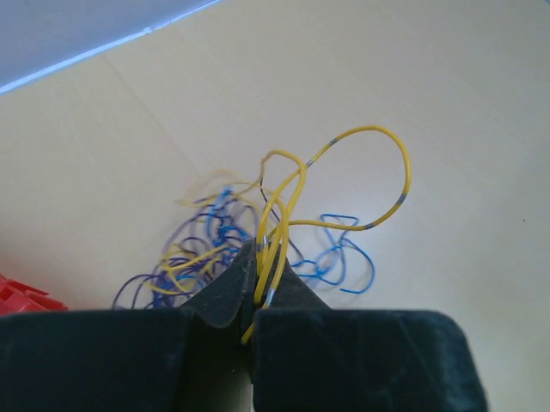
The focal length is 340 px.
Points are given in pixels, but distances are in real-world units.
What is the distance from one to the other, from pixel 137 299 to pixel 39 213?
12.8cm

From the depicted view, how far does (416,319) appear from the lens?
33 mm

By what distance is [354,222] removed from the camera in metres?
0.342

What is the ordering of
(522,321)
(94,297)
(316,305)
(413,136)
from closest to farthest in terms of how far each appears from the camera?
(316,305)
(94,297)
(522,321)
(413,136)

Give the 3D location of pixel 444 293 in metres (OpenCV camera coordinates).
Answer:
(0.161, 0.080, 0.321)

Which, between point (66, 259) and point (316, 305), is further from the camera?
point (66, 259)

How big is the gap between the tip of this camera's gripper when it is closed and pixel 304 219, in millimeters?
191

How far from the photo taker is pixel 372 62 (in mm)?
434

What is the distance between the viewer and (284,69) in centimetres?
41.4

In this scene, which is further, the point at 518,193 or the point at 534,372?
the point at 518,193

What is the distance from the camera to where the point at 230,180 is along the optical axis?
1.136 feet

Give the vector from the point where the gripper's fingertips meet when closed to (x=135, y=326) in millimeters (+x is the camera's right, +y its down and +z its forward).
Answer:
(-8, -5, -117)

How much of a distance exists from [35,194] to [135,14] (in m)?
0.245

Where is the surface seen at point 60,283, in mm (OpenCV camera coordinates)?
(-190, 64, 291)

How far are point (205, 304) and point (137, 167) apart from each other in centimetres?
29.8

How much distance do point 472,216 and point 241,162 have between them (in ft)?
0.830

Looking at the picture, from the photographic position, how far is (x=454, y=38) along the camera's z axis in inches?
18.45

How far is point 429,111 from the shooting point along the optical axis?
0.410 meters

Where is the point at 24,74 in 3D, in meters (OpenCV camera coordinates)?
(-0.281, -0.152, 0.370)

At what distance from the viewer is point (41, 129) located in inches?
13.68

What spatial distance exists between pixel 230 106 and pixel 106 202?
0.169 m

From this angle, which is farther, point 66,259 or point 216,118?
point 216,118

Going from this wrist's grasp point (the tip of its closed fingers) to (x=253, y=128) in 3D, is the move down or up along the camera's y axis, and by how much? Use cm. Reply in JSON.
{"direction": "up", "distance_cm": 10.8}

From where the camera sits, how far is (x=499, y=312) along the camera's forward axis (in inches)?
12.55

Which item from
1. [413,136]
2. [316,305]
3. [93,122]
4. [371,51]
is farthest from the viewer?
[371,51]

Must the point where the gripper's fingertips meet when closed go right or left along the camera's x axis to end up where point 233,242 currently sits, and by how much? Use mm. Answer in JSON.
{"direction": "left", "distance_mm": 36}

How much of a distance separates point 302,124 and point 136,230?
21.1 centimetres
